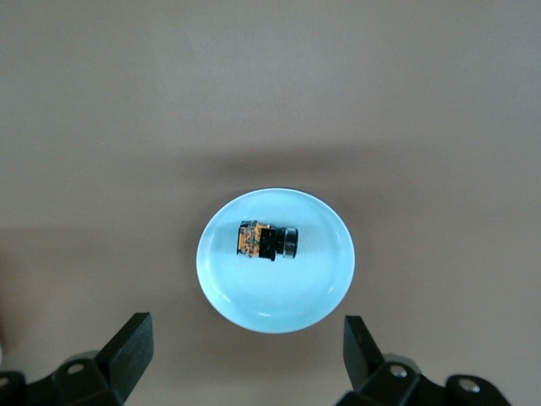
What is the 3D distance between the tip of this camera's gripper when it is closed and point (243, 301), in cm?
25.6

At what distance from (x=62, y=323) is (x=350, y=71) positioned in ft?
1.53

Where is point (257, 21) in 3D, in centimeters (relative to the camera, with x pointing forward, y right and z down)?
(33.6, -1.6, -18.9)

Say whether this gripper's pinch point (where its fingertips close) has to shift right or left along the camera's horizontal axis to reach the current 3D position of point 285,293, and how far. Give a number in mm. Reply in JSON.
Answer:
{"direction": "right", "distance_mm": 27}

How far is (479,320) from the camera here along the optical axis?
434mm

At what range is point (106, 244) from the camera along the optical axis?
1.287 feet

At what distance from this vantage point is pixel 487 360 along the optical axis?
17.72 inches

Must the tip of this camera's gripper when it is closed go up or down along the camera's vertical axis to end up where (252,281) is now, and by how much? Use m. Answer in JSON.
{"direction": "down", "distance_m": 0.036}

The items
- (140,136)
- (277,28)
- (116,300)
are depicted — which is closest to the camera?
(277,28)

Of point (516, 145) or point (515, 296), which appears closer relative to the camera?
point (516, 145)

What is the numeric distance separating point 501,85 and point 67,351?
621mm

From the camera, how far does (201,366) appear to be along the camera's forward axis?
440mm

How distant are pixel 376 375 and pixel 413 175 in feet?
1.05

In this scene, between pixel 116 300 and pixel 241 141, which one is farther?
pixel 116 300

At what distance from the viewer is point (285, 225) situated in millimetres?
391

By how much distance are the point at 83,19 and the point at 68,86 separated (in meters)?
0.07

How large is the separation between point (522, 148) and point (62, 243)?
556mm

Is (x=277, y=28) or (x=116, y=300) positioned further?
(x=116, y=300)

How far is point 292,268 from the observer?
40.5cm

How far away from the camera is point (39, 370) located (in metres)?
0.43

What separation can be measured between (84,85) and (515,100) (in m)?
0.47

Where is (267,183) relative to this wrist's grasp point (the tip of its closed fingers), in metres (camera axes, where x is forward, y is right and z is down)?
(0.216, 0.005, -0.084)

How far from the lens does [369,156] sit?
375 mm

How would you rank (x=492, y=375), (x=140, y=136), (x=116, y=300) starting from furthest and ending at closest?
(x=492, y=375) → (x=116, y=300) → (x=140, y=136)

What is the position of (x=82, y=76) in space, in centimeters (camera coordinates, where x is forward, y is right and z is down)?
(34.4, -20.2, -13.6)

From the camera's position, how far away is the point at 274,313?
0.42 m

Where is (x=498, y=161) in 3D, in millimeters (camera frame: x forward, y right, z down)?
(380, 265, -51)
